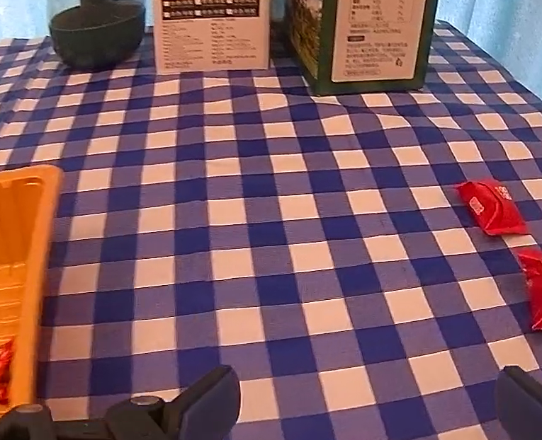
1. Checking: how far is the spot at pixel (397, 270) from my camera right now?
around 14.7 in
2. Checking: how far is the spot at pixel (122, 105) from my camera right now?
around 21.8 in
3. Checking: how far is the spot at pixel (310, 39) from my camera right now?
around 21.6 in
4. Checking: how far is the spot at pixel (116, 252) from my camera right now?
around 15.2 in
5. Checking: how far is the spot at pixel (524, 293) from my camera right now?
around 13.9 in
